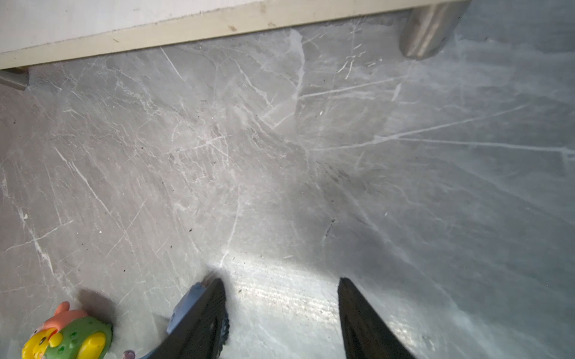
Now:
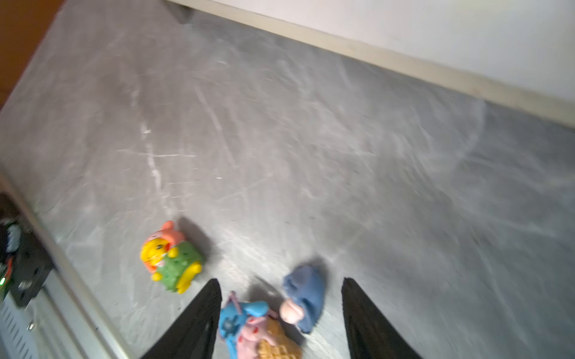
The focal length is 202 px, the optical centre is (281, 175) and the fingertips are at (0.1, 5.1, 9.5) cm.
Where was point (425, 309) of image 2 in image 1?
[314, 273]
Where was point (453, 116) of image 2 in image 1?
[276, 60]
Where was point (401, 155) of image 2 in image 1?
[246, 124]
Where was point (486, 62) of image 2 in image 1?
out of view
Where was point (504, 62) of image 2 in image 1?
out of view
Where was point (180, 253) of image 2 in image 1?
[66, 336]
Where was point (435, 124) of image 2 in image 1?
[264, 77]
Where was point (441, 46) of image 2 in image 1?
out of view
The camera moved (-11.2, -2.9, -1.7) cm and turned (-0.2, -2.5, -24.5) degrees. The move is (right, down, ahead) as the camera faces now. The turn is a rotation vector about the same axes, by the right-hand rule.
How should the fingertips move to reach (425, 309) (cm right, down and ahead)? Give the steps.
In image 1: (314, 273)
Lens distortion: small
Corrected for the turn = (314, 273) rotated by (0.2, 2.5, 24.5) degrees = (279, 279)
Disparity in x = 279 − 425 = -146 px
Pixels from centre = 279 − 281 = -2 px
Depth = (focal length × move right − pixels from centre × move ahead) / disparity = (202 × (-11.2) − (-2) × (-1.7)) / (-146) = (-2262.4 − 3.4) / (-146) = -2265.8 / (-146) = 15.5 cm
Right of the camera ≈ 11.1 cm
Down from the camera ≈ 9.6 cm
From the fingertips = (right, down, depth) − fingertips = (11.1, 9.6, 15.5) − (0.1, 5.1, 9.5) = (11.0, 4.5, 6.0) cm
Would the fingertips close on that exact spot? no
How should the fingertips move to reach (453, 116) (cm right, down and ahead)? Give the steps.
In image 1: (276, 60)
Lens distortion: small
Corrected for the turn = (276, 60) rotated by (0.2, 2.5, 24.5) degrees = (333, 69)
Disparity in x = 333 − 453 = -120 px
Pixels from centre = 333 − 281 = 52 px
Depth = (focal length × move right − pixels from centre × move ahead) / disparity = (202 × (-11.2) − 52 × (-1.7)) / (-120) = (-2262.4 − (-88.4)) / (-120) = -2174 / (-120) = 18.1 cm
Right of the camera ≈ 15.5 cm
Down from the camera ≈ -4.9 cm
From the fingertips = (right, down, depth) − fingertips = (15.5, -4.9, 18.1) − (0.1, 5.1, 9.5) = (15.4, -10.0, 8.6) cm
Would the fingertips close on that exact spot? no
